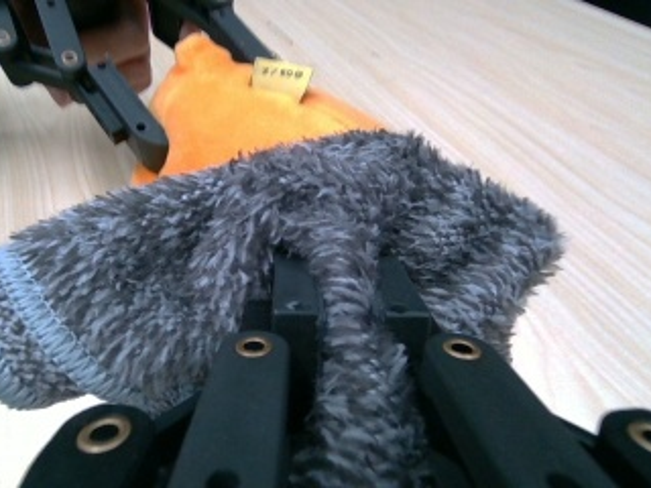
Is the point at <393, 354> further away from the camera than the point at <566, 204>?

Nope.

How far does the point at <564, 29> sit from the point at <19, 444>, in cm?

approx 53.2 centimetres

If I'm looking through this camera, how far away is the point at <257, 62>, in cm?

14.6 centimetres.

